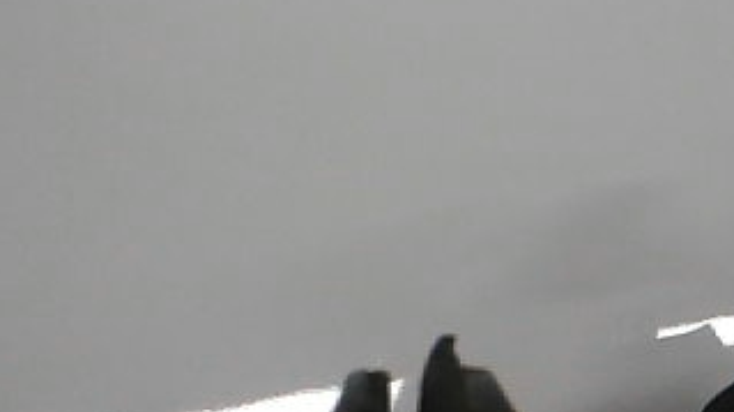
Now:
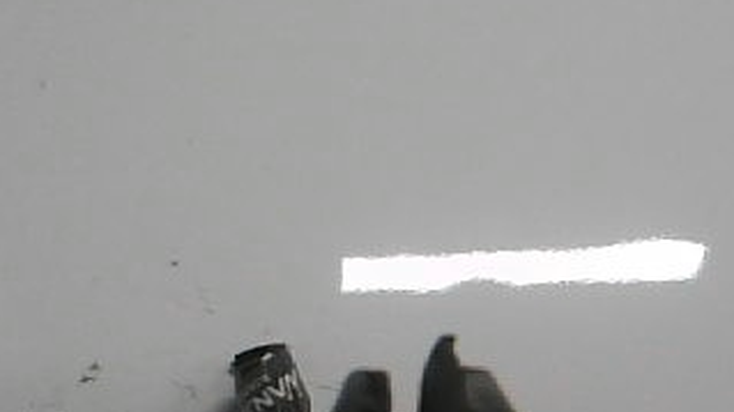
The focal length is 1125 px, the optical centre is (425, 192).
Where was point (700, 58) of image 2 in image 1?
[276, 166]
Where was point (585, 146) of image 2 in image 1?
[178, 249]
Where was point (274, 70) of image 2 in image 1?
out of view
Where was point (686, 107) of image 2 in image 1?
[267, 209]
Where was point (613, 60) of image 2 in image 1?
[198, 173]
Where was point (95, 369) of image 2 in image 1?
out of view
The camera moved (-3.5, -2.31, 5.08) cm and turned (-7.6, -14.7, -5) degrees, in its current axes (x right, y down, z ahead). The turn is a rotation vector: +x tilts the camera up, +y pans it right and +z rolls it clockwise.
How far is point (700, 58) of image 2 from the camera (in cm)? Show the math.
Match in image 1: (276, 166)
Lens distortion: small
Without the rotation = (276, 166) rotated by (7.6, 14.7, 5) degrees = (576, 14)
Parallax in x = 576 - 700 = -124 px
Pixels from centre = 576 - 425 = 151 px
Depth = (focal length * move right - pixels from centre * move ahead) / parallax = (1125 * (-3.5) - 151 * 5.08) / (-124) = (-3937.5 - 767.08) / (-124) = -4704.58 / (-124) = 37.9 cm
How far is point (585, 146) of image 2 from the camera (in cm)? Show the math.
Match in image 1: (178, 249)
Lens distortion: small
Without the rotation = (178, 249) rotated by (7.6, 14.7, 5) degrees = (473, 90)
Parallax in x = 473 - 585 = -112 px
Pixels from centre = 473 - 425 = 48 px
Depth = (focal length * move right - pixels from centre * move ahead) / parallax = (1125 * (-3.5) - 48 * 5.08) / (-112) = (-3937.5 - 243.84) / (-112) = -4181.34 / (-112) = 37.3 cm
